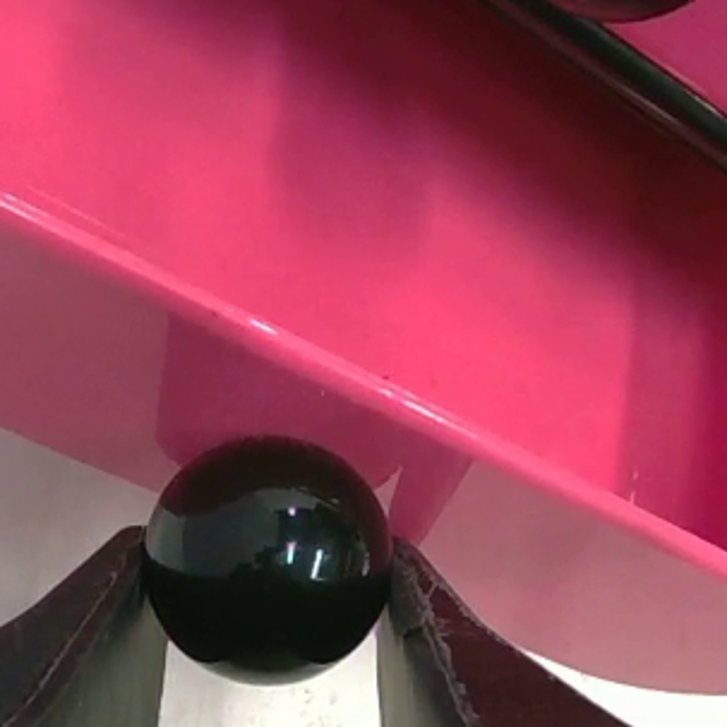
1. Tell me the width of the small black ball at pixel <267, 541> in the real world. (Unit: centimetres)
3.0 cm, roughly.
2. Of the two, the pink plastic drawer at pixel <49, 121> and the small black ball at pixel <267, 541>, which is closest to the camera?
Looks like the small black ball.
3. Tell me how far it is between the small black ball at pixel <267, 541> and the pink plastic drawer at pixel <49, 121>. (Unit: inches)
Best guess: 3.2 in.
